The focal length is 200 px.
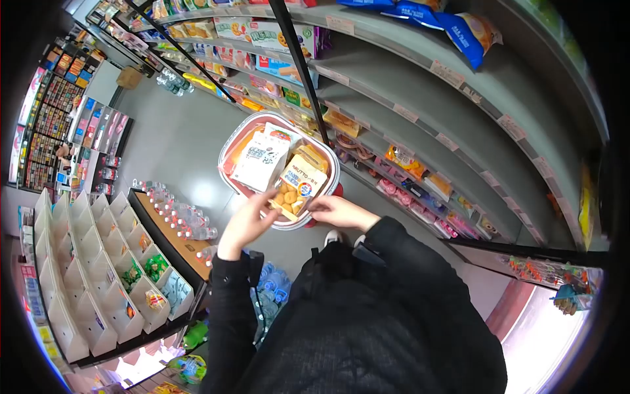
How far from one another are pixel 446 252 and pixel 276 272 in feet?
4.12

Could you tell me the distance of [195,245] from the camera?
131.9 centimetres

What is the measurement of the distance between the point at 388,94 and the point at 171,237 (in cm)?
149.2

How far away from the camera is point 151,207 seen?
1.30 meters

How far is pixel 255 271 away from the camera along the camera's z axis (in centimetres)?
35.9

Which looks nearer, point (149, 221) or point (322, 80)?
point (322, 80)

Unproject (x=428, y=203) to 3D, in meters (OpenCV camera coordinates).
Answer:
(0.599, 0.056, 0.876)

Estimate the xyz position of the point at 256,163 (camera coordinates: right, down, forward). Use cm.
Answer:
(-15.2, -8.5, 57.5)

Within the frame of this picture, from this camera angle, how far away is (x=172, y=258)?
1023 millimetres

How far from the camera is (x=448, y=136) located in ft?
1.16

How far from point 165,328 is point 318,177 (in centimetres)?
129.2

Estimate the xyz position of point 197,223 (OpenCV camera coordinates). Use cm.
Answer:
(-87.8, 24.8, 141.4)

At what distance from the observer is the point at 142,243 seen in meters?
1.13

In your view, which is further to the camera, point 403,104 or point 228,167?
point 228,167

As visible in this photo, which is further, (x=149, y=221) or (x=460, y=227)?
(x=149, y=221)

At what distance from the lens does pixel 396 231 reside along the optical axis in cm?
31.9

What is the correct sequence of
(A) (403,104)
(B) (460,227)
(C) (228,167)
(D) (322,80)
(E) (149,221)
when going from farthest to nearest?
(E) (149,221), (B) (460,227), (C) (228,167), (D) (322,80), (A) (403,104)

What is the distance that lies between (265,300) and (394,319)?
3.368 ft

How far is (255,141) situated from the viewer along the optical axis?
60.7 centimetres

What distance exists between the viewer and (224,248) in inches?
12.46

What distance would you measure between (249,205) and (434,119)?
42.4 centimetres

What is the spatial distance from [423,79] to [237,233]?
1.611ft

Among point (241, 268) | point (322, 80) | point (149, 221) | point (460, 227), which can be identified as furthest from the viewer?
point (149, 221)
